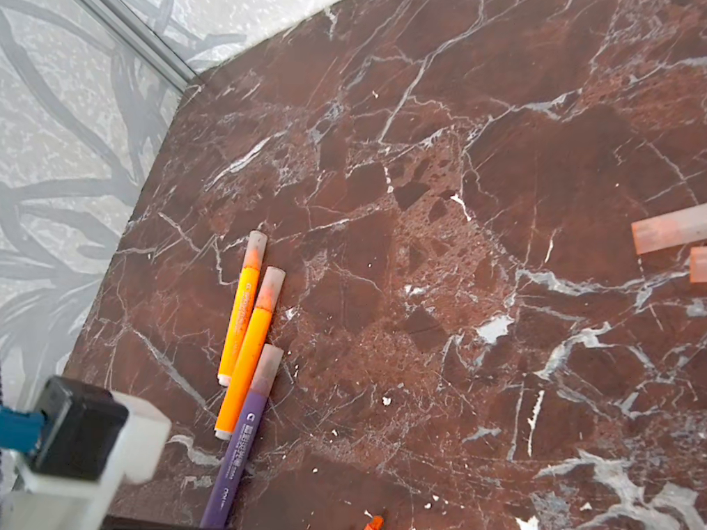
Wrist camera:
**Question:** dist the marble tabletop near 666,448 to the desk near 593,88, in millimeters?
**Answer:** 210 millimeters

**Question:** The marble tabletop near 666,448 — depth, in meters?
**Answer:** 0.190 meters

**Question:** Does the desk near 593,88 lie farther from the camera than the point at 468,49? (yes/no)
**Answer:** no

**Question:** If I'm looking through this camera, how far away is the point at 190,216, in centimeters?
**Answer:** 55.9 centimeters

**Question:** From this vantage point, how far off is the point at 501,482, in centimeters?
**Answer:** 22.3 centimeters

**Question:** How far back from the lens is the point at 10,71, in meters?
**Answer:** 0.638 meters

